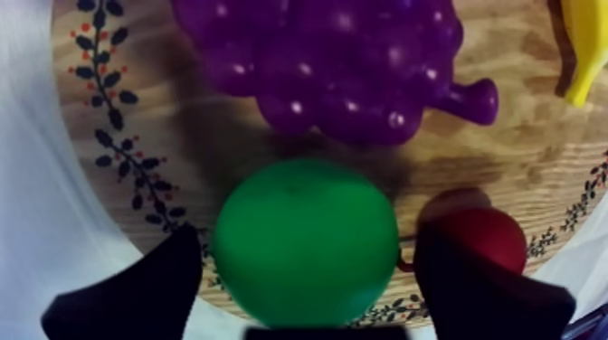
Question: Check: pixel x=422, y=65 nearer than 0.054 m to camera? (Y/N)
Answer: N.

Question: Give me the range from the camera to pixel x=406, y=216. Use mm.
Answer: 177

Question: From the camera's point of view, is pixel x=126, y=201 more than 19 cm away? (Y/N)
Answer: N.

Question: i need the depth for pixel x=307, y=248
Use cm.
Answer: 11

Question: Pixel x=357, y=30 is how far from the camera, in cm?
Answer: 8

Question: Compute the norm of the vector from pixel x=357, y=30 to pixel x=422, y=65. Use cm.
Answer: 2

